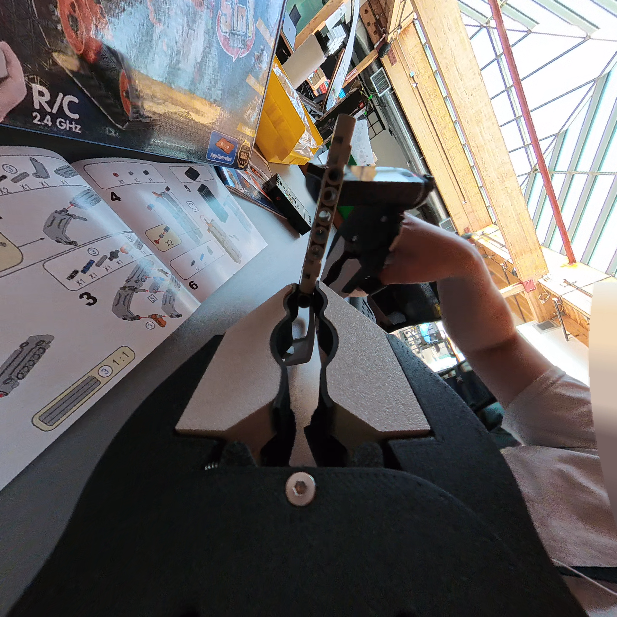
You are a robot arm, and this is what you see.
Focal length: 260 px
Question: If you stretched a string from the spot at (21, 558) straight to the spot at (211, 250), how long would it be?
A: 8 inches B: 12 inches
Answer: A

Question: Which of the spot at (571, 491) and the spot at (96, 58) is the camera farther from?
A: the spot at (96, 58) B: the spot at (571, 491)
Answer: B

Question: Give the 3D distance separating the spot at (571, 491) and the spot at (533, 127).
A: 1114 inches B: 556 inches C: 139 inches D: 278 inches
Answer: D

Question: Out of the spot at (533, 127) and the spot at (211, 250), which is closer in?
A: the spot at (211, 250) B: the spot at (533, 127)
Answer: A

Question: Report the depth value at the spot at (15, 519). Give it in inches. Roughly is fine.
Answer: 4 inches

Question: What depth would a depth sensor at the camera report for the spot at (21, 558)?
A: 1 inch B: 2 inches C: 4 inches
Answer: C

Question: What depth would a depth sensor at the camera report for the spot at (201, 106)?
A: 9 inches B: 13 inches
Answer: A

